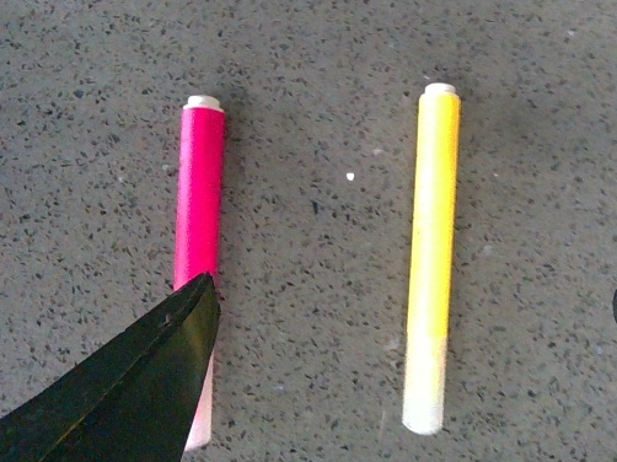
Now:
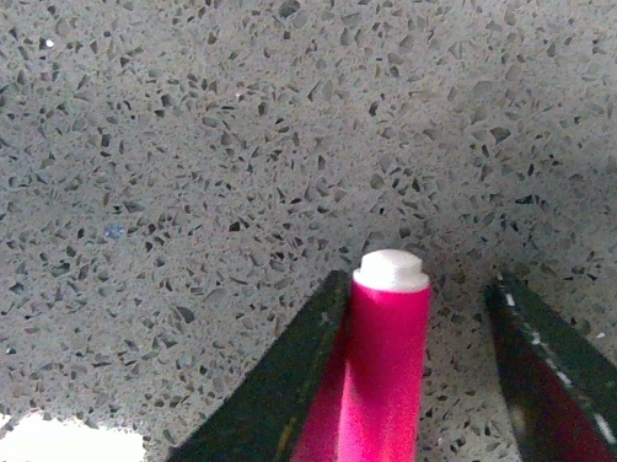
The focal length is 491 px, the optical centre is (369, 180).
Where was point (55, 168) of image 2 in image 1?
[49, 63]
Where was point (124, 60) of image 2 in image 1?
[91, 8]
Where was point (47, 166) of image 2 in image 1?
[44, 62]
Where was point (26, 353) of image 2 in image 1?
[23, 162]
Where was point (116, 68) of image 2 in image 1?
[86, 12]
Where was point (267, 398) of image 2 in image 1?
on the gripper
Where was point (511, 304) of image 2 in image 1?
on the gripper
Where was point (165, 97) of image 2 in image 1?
[112, 27]
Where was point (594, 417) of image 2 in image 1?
on the gripper
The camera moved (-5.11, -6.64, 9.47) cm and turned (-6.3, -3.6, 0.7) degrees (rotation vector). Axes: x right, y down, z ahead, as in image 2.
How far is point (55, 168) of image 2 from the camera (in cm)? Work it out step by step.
Same point in image 1: (49, 63)
Lens distortion: small
Without the rotation = (49, 63) rotated by (6.3, 3.6, -0.7) degrees = (80, 14)
Disparity in y = 14 - 168 = -154 px
Pixels from centre = 14 - 180 = -166 px
Depth = (focal length * move down - pixels from centre * move ahead) / disparity = (491 * (-6.64) - (-166) * 9.47) / (-154) = (-3260.24 - (-1572.02)) / (-154) = -1688.22 / (-154) = 11.0 cm
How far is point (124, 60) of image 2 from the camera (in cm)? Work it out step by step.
Same point in image 1: (91, 8)
Lens distortion: small
Without the rotation = (91, 8) rotated by (6.3, 3.6, -0.7) degrees = (117, -45)
Disparity in y = -45 - 60 = -105 px
Pixels from centre = -45 - 180 = -225 px
Depth = (focal length * move down - pixels from centre * move ahead) / disparity = (491 * (-6.64) - (-225) * 9.47) / (-105) = (-3260.24 - (-2130.75)) / (-105) = -1129.49 / (-105) = 10.8 cm
